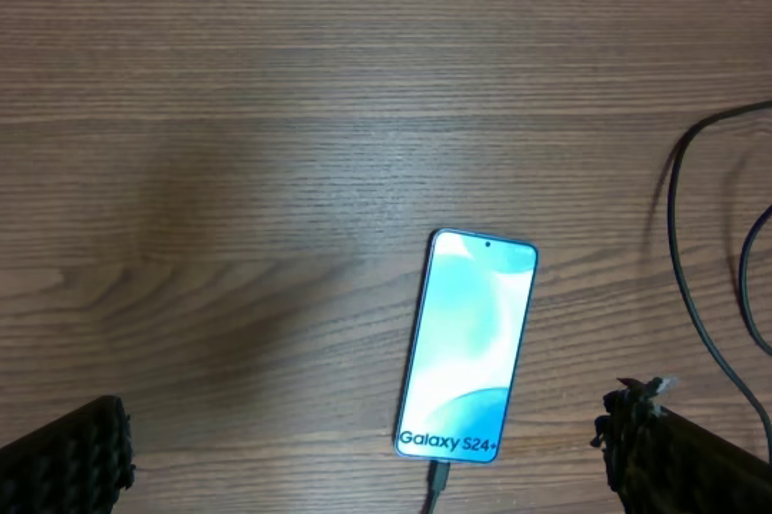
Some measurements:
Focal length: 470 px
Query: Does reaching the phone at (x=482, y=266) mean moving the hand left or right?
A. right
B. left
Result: A
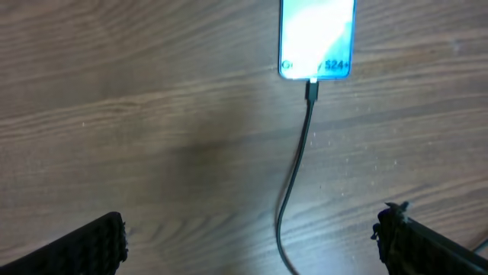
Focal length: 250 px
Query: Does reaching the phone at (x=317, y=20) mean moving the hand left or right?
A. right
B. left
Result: A
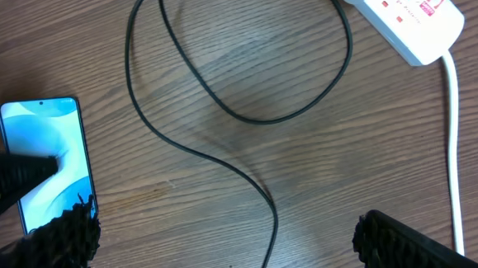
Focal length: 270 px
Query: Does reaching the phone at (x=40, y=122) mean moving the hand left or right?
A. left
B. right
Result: A
